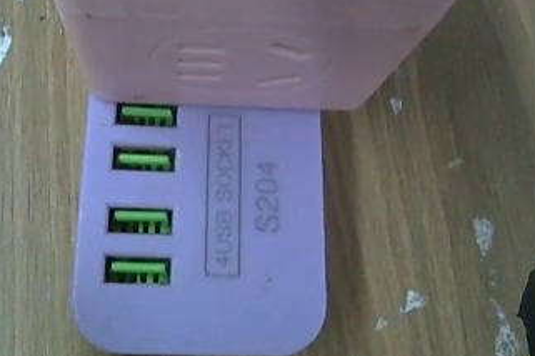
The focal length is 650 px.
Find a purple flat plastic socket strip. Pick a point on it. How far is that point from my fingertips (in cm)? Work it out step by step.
Where the fingertips would meet: pixel (217, 314), depth: about 9.6 cm
Purple flat plastic socket strip: pixel (205, 238), depth: about 12.6 cm
Forward = object depth - fingertip depth = 12.6 - 9.6 = 3.0 cm
Right of the fingertips: about -0.2 cm
Down from the fingertips: about -0.4 cm
Distance = sqrt(forward^2 + right^2 + down^2) = sqrt(3.0^2 + (-0.2)^2 + (-0.4)^2) = 3.0 cm
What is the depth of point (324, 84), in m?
0.120
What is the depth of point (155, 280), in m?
0.123
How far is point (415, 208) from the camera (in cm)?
16.3
